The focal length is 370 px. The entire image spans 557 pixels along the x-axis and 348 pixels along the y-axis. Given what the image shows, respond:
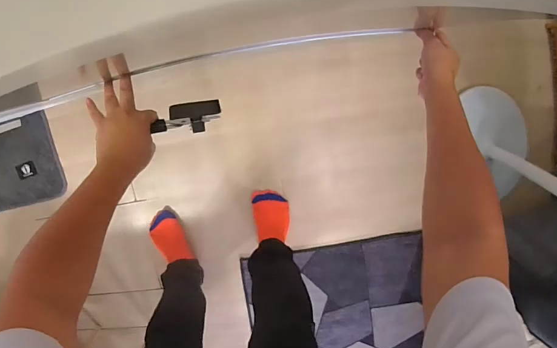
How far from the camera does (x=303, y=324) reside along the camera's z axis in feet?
2.258

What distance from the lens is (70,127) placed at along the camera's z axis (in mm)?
953

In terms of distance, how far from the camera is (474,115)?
946 mm

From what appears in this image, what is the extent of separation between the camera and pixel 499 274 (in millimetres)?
287

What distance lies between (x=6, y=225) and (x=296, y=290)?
3.118 feet

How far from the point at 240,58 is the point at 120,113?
1.680 ft

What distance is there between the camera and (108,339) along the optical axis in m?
1.078

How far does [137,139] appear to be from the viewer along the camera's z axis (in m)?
0.454

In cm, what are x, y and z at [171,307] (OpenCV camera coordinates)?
(-24.3, 31.1, 80.3)

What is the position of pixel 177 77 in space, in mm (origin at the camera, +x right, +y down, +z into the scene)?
(-247, -250, 904)

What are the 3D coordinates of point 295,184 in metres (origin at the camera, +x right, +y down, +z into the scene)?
(0.046, 0.029, 1.019)

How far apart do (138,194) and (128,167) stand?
0.598 meters

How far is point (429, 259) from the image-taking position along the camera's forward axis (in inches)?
13.28

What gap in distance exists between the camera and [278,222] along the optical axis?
3.393 feet

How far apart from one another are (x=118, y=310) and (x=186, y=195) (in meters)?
0.512

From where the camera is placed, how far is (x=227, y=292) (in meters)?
1.056
